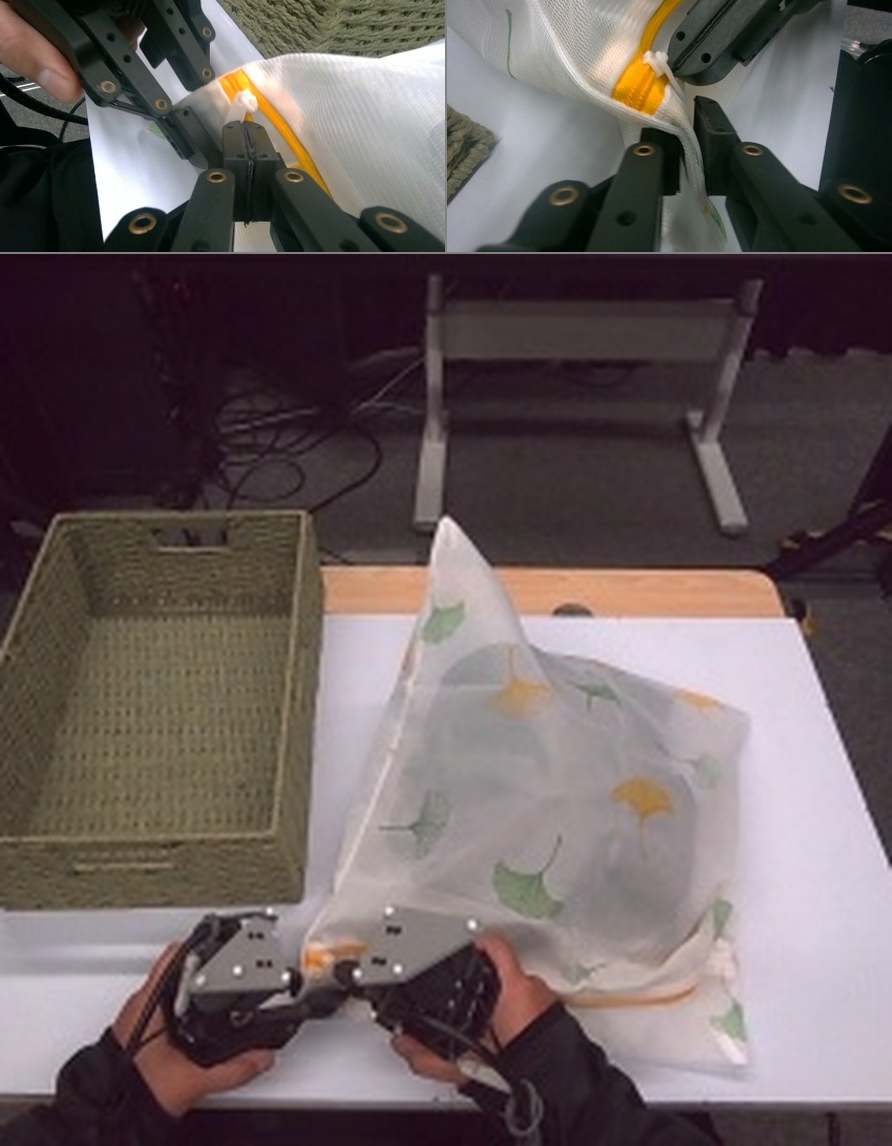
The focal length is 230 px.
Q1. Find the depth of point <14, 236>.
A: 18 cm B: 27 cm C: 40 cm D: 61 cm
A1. A

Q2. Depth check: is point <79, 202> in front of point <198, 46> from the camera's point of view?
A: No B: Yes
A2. A

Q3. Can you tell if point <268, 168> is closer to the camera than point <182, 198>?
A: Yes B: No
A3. A

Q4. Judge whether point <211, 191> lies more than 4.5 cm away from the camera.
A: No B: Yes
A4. B

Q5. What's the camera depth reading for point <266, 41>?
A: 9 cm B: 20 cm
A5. B

